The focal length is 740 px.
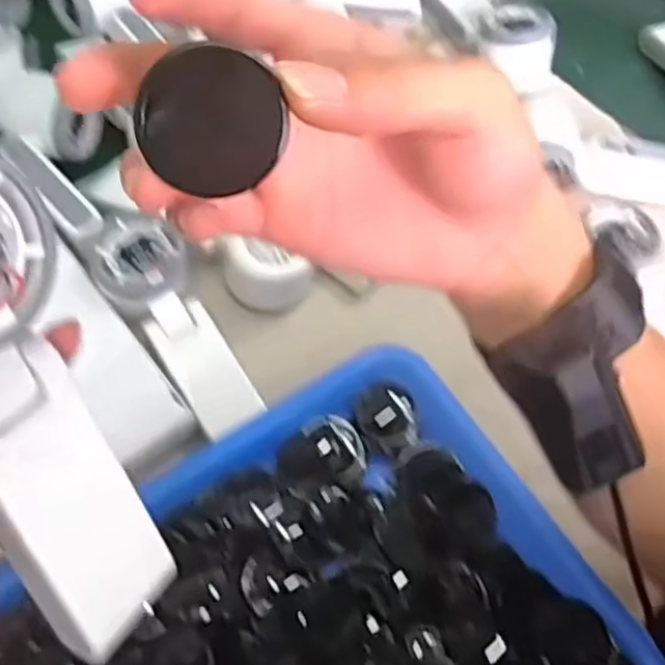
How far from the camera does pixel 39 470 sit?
225 mm

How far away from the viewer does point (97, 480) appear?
0.241 metres

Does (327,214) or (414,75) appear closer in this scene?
(414,75)

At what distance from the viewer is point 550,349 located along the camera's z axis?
247 mm

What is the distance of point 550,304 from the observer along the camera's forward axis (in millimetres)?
277

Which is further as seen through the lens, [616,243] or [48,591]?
[616,243]

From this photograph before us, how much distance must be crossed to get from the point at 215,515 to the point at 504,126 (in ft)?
0.975

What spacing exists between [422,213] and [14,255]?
0.420 ft

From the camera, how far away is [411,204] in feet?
0.799

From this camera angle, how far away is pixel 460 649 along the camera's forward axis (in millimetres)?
391

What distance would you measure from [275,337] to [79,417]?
0.895 feet

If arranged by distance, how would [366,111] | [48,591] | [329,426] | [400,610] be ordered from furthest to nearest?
[329,426] > [400,610] > [48,591] > [366,111]

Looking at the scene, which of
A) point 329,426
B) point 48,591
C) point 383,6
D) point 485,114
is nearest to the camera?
point 485,114

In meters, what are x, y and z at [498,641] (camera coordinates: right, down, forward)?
(0.085, 0.158, 0.402)

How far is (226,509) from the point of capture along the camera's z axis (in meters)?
0.434

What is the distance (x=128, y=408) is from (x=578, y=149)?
14.72 inches

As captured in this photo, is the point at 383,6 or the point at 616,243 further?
the point at 383,6

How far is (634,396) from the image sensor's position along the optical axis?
1.062 ft

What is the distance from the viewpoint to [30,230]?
20.7cm

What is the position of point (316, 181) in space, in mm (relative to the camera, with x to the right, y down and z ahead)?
(-5, -49, 236)

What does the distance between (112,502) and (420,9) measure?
0.541 m

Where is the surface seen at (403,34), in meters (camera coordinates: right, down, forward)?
(0.062, -0.264, 0.634)

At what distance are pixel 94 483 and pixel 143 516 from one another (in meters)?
0.024
